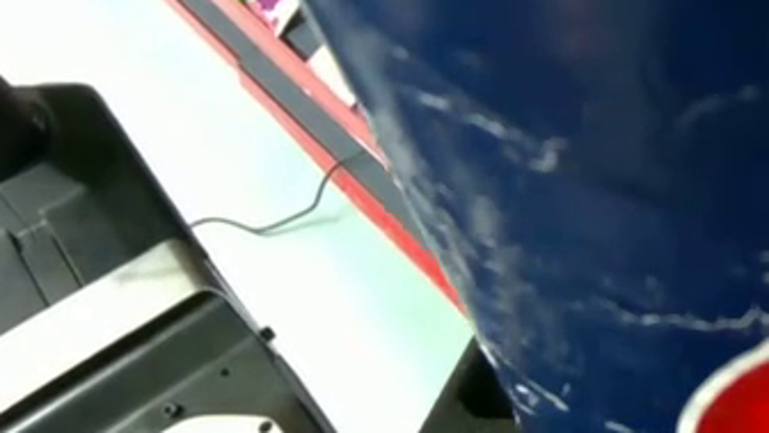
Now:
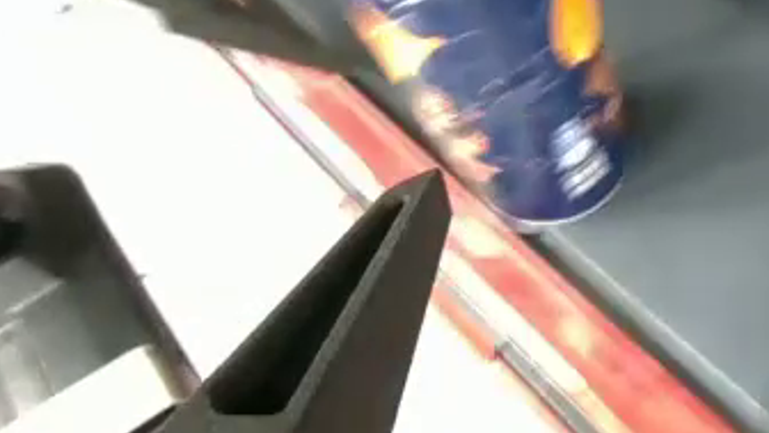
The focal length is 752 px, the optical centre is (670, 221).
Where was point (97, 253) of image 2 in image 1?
[125, 164]
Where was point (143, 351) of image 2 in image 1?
[167, 244]
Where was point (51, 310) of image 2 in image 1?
[78, 211]
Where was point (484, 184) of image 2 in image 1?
hidden
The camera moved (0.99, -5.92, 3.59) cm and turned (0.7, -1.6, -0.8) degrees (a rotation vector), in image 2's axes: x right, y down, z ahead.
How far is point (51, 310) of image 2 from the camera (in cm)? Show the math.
In image 1: (78, 211)
Lens distortion: small
Without the rotation = (78, 211) rotated by (-0.7, 1.6, 0.8) degrees = (112, 212)
Parallax in y = 212 - 310 = -98 px
Pixels from centre = 212 - 221 = -9 px
Depth = (focal length * move down - pixels from centre * move ahead) / parallax = (752 * (-5.92) - (-9) * 3.59) / (-98) = (-4451.84 - (-32.31)) / (-98) = -4419.53 / (-98) = 45.1 cm
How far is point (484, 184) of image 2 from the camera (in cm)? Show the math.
In image 1: hidden, so can't triangulate
Depth by eye: about 25.9 cm
